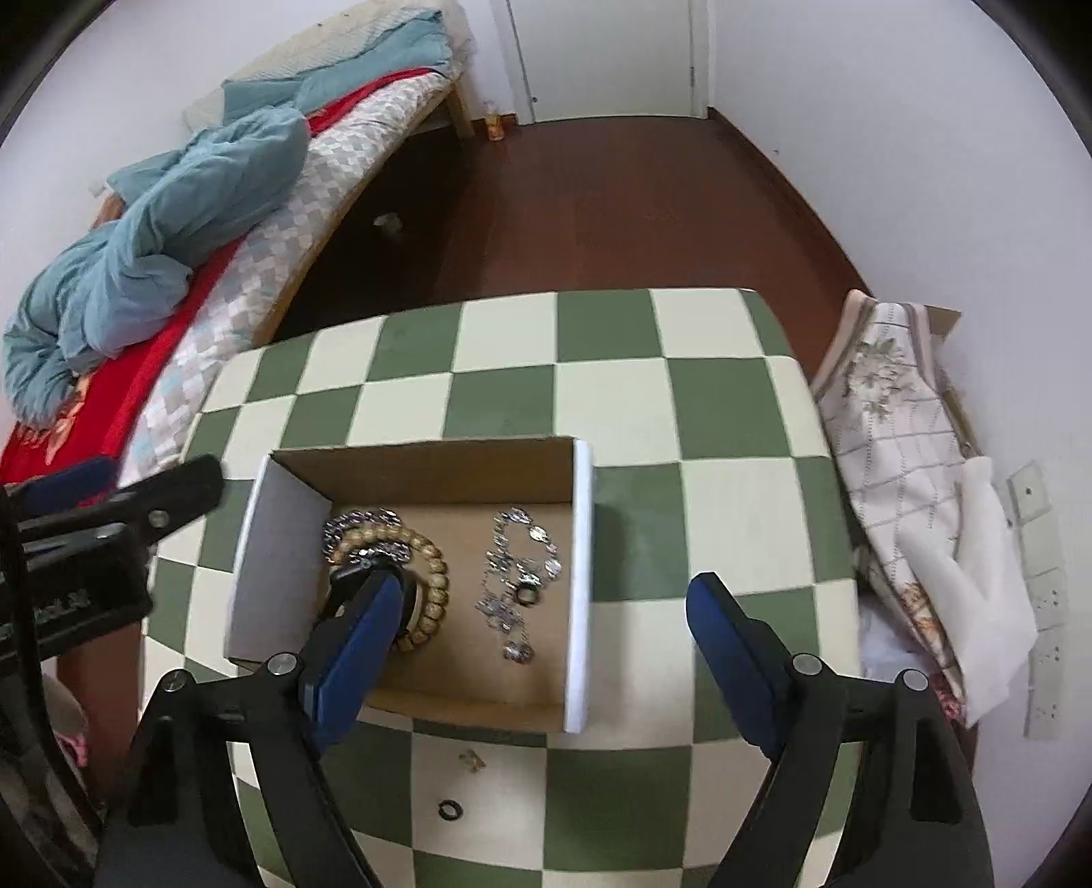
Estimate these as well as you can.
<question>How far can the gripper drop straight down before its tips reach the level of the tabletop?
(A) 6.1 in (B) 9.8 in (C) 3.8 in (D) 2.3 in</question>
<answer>C</answer>
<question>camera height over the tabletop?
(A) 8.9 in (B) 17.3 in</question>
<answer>A</answer>
